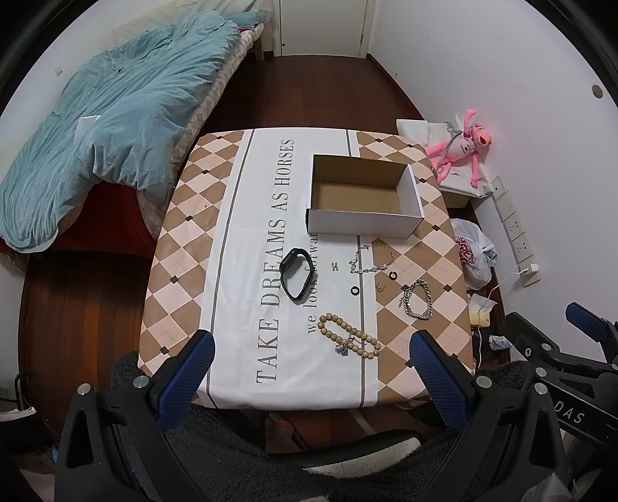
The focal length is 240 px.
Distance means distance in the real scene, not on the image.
* **Euclidean distance the spot at (378, 97) to the spot at (304, 130):** 132.5cm.
* **distance the spot at (428, 104) to the spot at (179, 309):** 153.8cm.
* **depth to the spot at (378, 97):** 135.6cm.
* **estimated depth of the spot at (179, 309):** 33.1cm.
* **the spot at (430, 285) depth:** 36.3cm.
* **farther target (the spot at (413, 143), the spot at (179, 368)):** The spot at (413, 143).
* **nearer item, the spot at (428, 104) vs the spot at (304, 130):** The spot at (304, 130).
